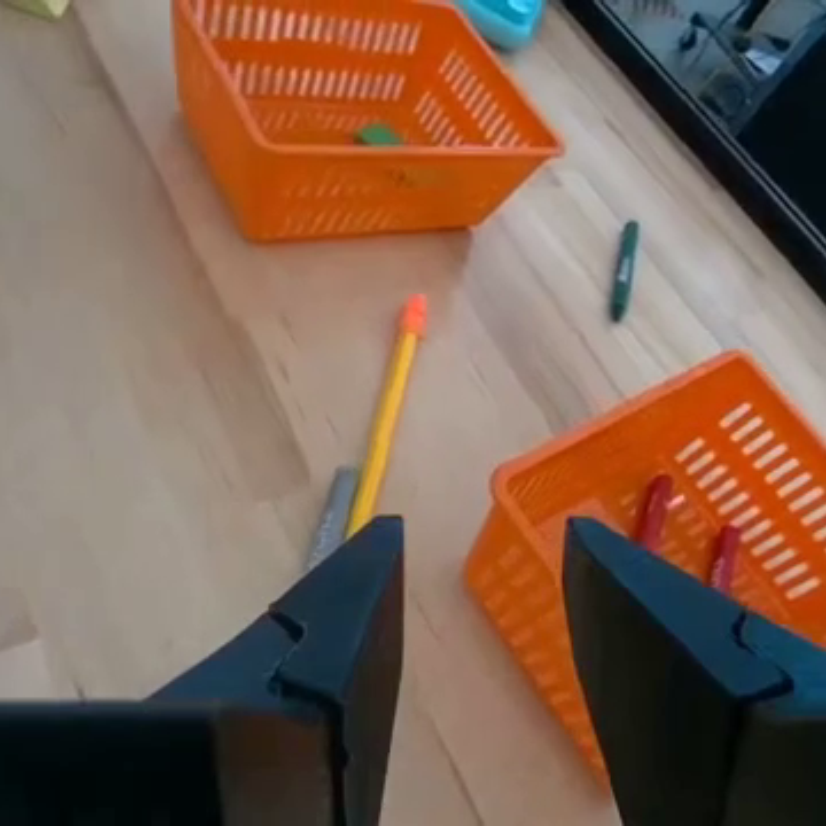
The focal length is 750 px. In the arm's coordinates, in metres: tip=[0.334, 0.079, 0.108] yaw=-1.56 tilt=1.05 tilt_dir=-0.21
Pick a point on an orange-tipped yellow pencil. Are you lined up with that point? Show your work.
Orange-tipped yellow pencil: at (386, 414)
Spot straight below the gripper: (299, 747)
Offset right in the image ≈ 0.019 m
Offset up in the image ≈ 0.117 m
Image right, in the arm's axes = (cos(yaw), sin(yaw)) = (cos(-1.56), sin(-1.56)) = (0.011, -1.000)
Image up, in the arm's axes = (-sin(yaw), cos(yaw)) = (1.000, 0.011)
Move = offset right · image right + offset up · image up = 0.019 · (0.011, -1.000) + 0.117 · (1.000, 0.011) = (0.117, -0.018) m
New position = tip + move = (0.334, 0.079) + (0.117, -0.018) = (0.451, 0.061) m
Distance to move = √(0.117² + (-0.018)²) = 0.118 m
Lined up (within 0.02 m)? 0.118 ≥ 0.02, so no
